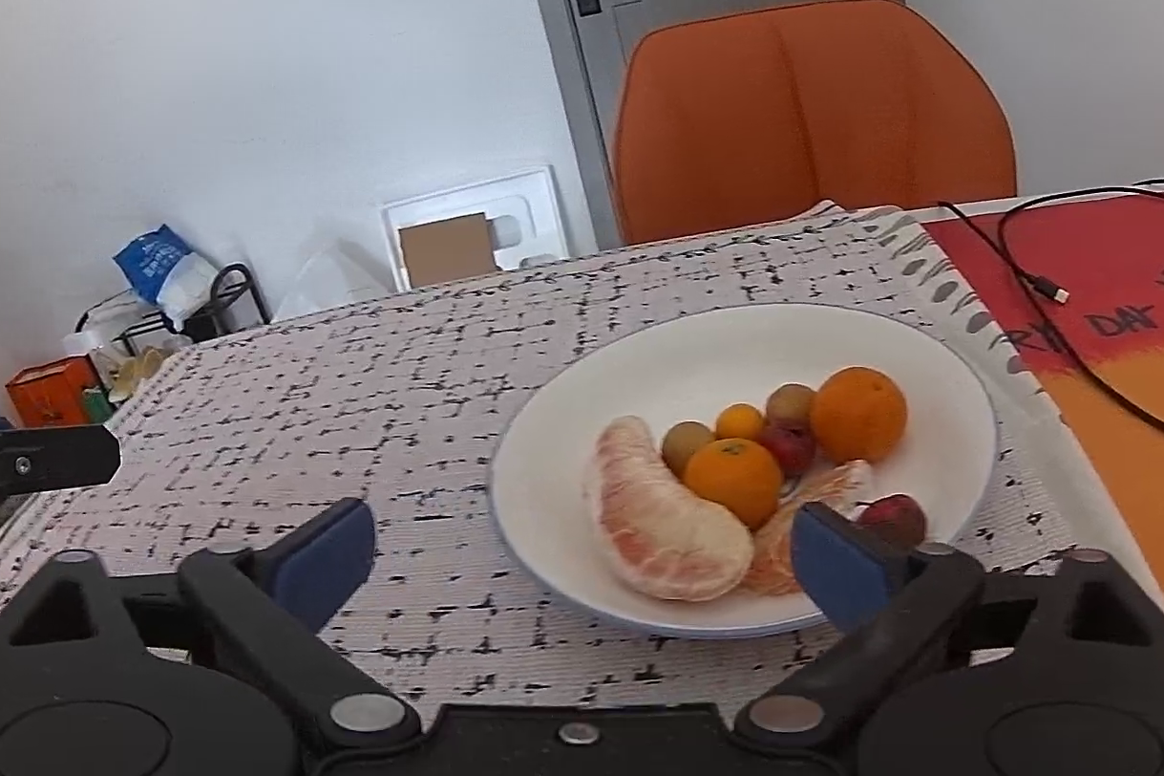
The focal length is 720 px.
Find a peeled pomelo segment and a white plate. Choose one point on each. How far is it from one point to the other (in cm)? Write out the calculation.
Peeled pomelo segment: at (672, 544), depth ~ 24.5 cm
White plate: at (693, 367), depth ~ 35.7 cm
Offset across the image ~ 6.3 cm
Depth offset = 35.7 - 24.5 = 11.2 cm
Total distance = sqrt(offset across the image**2 + depth offset**2) = sqrt(6.3**2 + 11.2**2) = 12.9 cm
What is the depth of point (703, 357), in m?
0.358
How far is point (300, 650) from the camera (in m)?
0.065
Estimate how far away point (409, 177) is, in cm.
181.4
